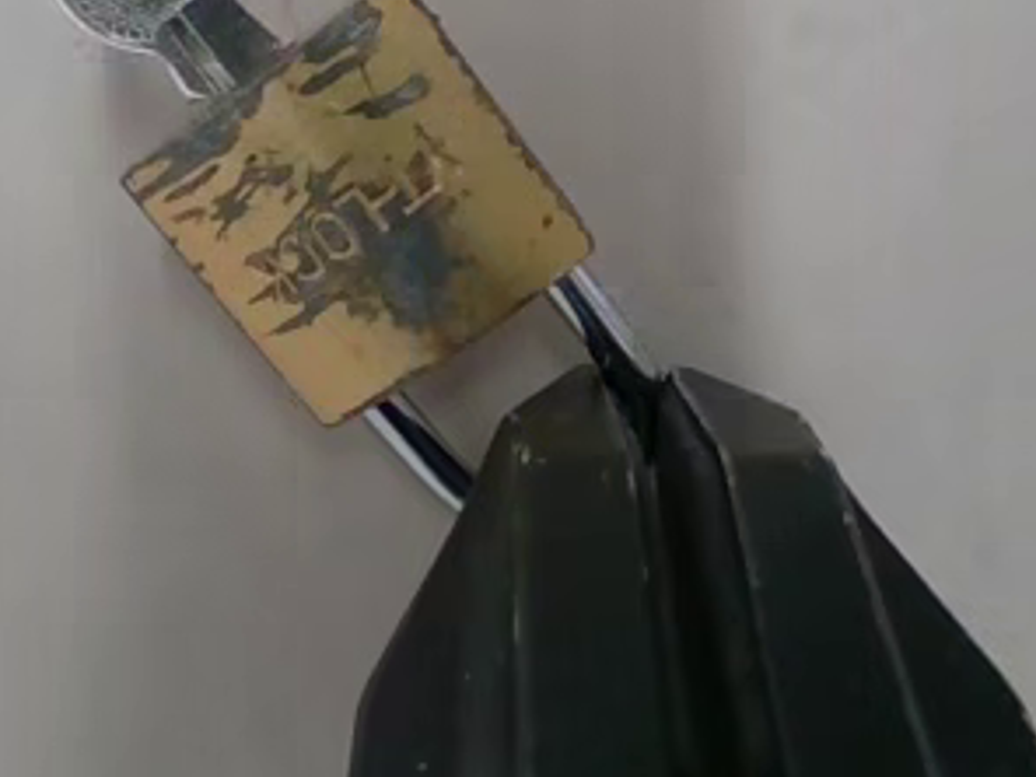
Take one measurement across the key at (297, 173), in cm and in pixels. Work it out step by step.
Real size ~ 2.4 cm
Edges: (182, 257), (460, 56)
Size in pixels = sqrt((460 - 182)**2 + (257 - 56)**2) = 343 px
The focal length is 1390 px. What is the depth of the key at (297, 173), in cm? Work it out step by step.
Depth = focal length * real size / size in pixels = 1390 * 2.4 / 343 = 9.7 cm
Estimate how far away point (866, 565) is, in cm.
7.3
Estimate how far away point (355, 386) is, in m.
0.098
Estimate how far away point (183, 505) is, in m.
0.102
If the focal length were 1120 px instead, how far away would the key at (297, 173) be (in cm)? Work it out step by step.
Depth = focal length * real size / size in pixels = 1120 * 2.4 / 343 = 7.8 cm
